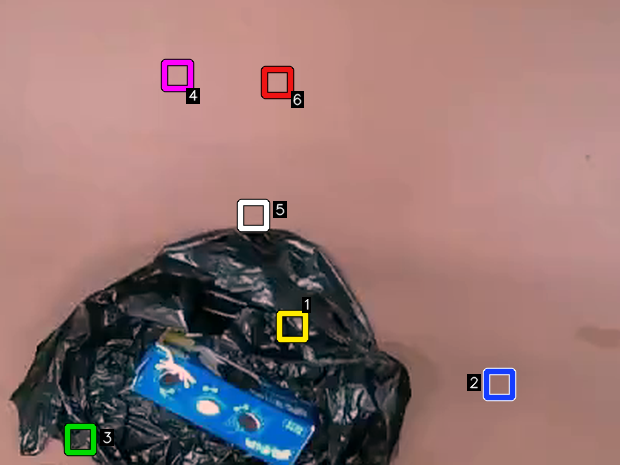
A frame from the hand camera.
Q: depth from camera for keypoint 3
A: Roughly 598 millimetres
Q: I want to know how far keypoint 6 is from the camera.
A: Roughly 595 millimetres
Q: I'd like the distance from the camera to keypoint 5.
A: Roughly 604 millimetres
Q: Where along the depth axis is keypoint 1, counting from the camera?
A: Roughly 518 millimetres
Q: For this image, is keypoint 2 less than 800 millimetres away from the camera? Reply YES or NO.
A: YES
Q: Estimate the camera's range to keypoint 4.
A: Roughly 587 millimetres
